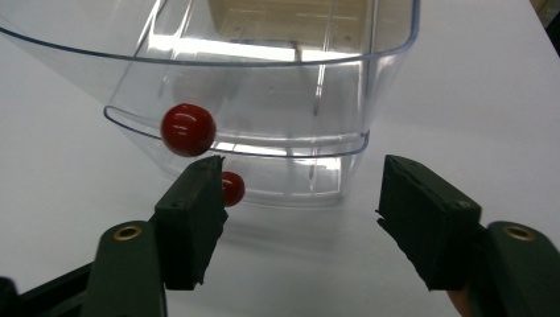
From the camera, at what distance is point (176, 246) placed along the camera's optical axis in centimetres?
6.8

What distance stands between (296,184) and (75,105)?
19.5 cm

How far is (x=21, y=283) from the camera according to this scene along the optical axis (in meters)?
0.152

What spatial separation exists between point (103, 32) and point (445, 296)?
36.8cm

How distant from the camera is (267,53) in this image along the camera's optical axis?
23.7 cm

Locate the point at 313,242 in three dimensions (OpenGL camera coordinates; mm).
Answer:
(19, -45, -156)

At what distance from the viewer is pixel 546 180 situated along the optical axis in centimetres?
17.1

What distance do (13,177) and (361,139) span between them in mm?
235

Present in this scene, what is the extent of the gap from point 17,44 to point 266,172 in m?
0.291

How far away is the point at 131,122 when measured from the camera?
0.710ft

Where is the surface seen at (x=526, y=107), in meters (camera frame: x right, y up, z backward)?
(0.178, 0.037, -0.205)

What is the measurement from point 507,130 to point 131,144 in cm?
26.3

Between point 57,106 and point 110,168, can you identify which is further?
point 57,106

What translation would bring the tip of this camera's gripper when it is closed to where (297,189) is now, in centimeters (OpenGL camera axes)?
(0.3, -1.0, -6.4)

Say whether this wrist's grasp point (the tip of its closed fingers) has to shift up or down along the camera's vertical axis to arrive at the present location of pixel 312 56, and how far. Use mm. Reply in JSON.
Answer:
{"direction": "up", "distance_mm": 91}

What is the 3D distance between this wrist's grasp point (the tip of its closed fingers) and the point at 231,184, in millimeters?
30

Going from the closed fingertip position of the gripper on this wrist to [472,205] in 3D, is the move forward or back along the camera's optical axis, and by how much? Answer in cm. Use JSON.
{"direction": "back", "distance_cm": 4.7}

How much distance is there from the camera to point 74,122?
222 millimetres

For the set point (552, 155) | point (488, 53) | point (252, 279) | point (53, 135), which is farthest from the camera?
point (488, 53)

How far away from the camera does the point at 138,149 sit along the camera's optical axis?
20.2 cm

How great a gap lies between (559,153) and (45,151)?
1.141 feet

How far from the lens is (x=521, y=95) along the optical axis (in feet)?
0.696

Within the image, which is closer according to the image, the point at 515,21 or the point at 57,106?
the point at 57,106

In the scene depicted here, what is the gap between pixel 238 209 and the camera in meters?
0.171

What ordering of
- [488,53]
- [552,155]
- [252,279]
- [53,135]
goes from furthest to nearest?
[488,53]
[53,135]
[552,155]
[252,279]

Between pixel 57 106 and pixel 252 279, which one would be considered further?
pixel 57 106

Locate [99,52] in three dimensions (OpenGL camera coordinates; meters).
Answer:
(-0.174, 0.104, -0.276)
